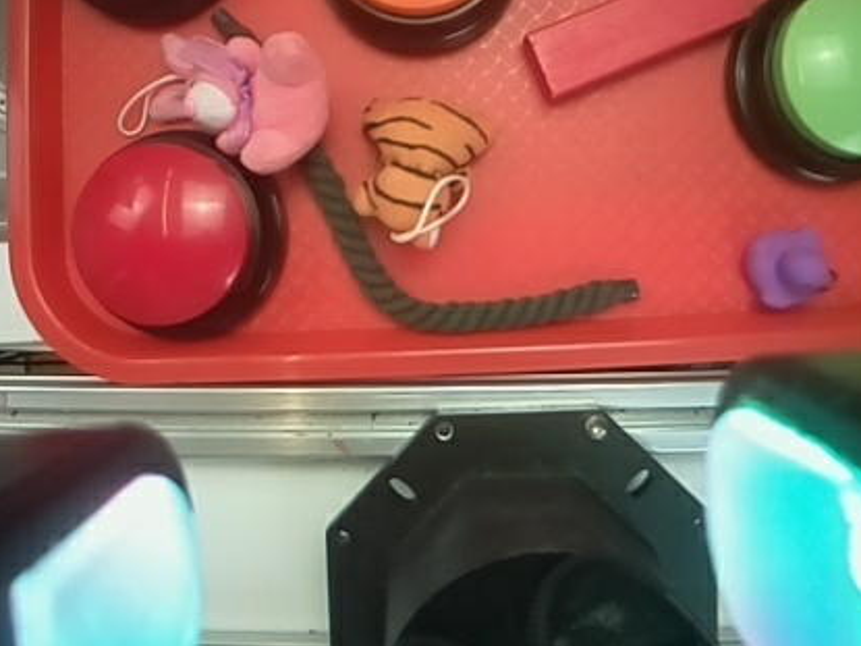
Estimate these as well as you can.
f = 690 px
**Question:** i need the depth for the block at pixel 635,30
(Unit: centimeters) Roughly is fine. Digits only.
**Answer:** 29

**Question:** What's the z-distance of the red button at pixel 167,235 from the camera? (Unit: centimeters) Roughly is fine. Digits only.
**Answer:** 25

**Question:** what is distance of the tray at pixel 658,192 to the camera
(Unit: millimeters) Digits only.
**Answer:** 294

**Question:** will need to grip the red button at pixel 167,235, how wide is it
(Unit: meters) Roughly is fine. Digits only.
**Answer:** 0.07

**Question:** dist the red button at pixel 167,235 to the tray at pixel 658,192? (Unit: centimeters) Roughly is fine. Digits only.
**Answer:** 20

